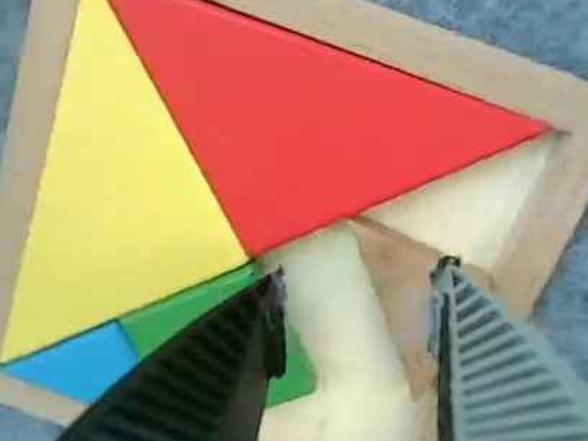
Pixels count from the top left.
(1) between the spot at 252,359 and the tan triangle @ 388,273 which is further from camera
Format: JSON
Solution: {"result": "tan triangle @ 388,273"}
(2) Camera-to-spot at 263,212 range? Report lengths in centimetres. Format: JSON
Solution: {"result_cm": 14.2}
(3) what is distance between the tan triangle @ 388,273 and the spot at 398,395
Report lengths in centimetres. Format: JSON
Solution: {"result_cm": 3.5}
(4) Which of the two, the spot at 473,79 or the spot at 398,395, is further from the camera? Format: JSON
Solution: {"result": "spot at 398,395"}
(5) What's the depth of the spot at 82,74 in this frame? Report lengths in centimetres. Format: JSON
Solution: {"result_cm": 13.8}
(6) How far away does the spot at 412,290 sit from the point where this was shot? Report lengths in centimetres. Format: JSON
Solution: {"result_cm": 14.6}
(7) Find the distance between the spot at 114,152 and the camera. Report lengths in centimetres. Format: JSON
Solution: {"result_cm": 14.2}
